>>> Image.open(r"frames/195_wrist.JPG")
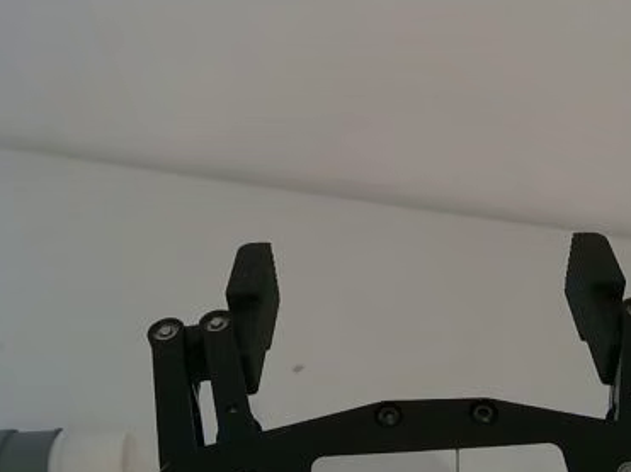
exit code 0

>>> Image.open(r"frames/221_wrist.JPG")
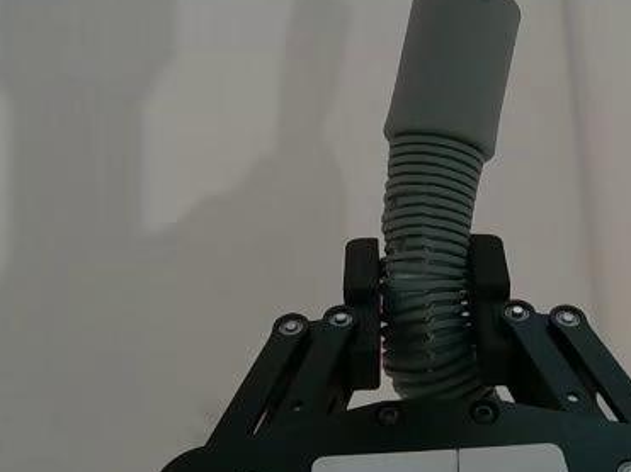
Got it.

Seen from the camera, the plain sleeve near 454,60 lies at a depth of 16.6 cm.
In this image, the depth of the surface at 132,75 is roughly 23.8 cm.
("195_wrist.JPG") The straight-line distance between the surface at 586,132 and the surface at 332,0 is 19.2 cm.
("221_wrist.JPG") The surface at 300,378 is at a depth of 14.2 cm.
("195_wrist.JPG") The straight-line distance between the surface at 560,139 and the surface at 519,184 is 4.5 cm.
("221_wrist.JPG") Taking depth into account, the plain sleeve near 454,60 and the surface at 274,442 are 10.3 cm apart.
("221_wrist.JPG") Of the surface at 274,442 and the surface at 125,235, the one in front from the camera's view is the surface at 274,442.
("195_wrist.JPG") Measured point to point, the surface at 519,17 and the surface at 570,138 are 9.5 cm apart.
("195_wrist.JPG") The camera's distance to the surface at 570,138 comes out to 44.2 cm.
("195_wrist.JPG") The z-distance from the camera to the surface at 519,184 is 47.3 cm.
